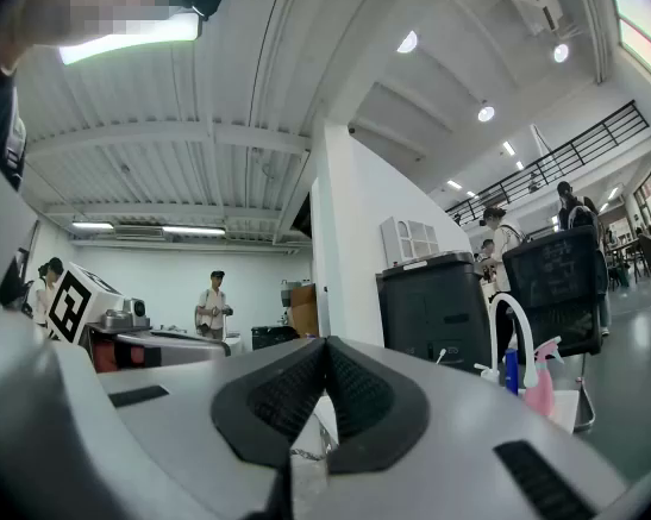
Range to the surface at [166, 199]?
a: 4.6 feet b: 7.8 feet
b: 7.8 feet
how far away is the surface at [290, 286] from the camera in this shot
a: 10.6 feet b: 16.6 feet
a: 10.6 feet
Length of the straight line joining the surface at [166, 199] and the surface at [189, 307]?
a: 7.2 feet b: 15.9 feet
a: 7.2 feet
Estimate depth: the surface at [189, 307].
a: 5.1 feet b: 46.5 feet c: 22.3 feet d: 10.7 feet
d: 10.7 feet
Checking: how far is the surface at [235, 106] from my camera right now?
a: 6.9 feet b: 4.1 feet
b: 4.1 feet
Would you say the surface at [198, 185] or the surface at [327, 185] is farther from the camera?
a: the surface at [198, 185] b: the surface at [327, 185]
a: the surface at [198, 185]
